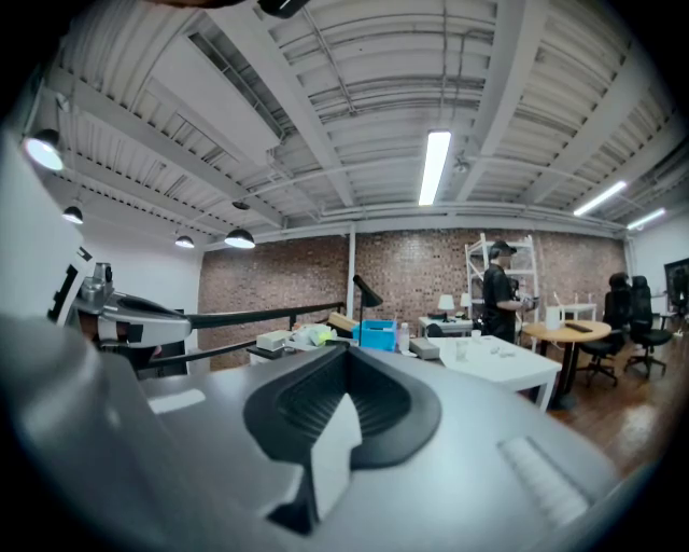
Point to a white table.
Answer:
(501, 361)

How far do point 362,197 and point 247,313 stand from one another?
9.086 feet

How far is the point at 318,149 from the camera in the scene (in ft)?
5.217

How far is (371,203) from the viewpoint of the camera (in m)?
3.120

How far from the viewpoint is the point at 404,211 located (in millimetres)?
2661

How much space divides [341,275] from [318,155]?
2110 millimetres

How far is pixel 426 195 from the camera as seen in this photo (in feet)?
6.017

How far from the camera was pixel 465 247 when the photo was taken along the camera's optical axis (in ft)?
8.143

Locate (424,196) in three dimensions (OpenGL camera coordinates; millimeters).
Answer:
(1006, 921, -1867)

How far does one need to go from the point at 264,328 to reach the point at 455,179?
4837 mm

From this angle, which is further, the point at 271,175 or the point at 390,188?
the point at 390,188

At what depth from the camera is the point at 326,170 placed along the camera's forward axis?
1805 mm

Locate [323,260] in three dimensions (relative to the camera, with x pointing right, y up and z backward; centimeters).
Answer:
(-47.6, 17.2, -336.0)

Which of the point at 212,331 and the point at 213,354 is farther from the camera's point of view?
the point at 212,331

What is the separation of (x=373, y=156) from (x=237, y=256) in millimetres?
4389

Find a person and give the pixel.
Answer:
(498,291)

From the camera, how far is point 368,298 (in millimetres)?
921

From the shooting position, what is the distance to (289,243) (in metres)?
3.714

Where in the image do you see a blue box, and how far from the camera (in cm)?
(377, 334), 102.2 cm

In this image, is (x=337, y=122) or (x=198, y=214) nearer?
(x=337, y=122)
